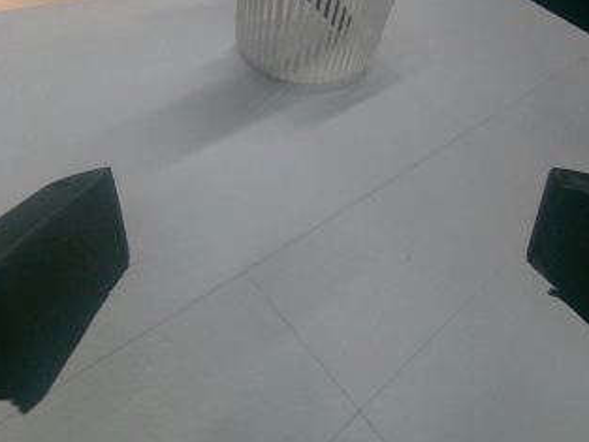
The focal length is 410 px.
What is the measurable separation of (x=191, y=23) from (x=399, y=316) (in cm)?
30.7

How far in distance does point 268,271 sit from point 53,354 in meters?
0.17

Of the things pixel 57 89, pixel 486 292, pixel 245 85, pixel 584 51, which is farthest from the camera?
pixel 584 51

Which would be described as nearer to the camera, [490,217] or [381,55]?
[490,217]

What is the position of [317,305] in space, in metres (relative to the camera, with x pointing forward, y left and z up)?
(0.225, -0.012, -0.047)

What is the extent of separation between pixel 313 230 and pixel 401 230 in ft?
0.20

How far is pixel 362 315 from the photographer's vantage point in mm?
226

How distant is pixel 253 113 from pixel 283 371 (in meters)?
0.19

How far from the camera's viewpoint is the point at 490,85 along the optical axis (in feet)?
1.28

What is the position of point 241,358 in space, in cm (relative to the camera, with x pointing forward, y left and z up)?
(20.1, 2.6, -6.8)

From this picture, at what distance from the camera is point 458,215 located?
28.2cm

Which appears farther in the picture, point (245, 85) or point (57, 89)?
point (245, 85)

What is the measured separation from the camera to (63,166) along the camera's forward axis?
0.816 feet

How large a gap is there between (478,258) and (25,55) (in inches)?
13.86

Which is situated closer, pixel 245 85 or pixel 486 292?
pixel 486 292

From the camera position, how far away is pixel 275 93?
12.85 inches

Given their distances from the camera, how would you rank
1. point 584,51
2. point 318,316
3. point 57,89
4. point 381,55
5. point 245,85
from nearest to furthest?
point 318,316 → point 57,89 → point 245,85 → point 381,55 → point 584,51

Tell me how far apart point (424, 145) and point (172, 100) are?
0.640ft

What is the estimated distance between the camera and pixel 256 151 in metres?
0.29

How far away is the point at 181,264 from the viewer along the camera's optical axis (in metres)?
0.23

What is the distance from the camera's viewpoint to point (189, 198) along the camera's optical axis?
9.92 inches

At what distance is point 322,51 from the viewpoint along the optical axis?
0.31m

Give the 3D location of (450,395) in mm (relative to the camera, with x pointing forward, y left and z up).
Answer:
(207, -80, -90)
